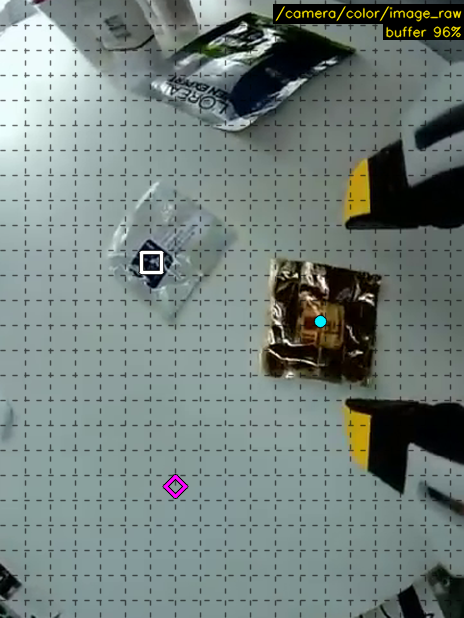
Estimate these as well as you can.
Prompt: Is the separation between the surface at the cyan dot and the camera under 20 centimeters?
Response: yes

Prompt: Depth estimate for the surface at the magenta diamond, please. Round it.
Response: 15 centimeters

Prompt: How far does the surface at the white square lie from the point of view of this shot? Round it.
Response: 15 centimeters

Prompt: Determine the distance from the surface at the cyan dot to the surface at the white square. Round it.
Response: 10 centimeters

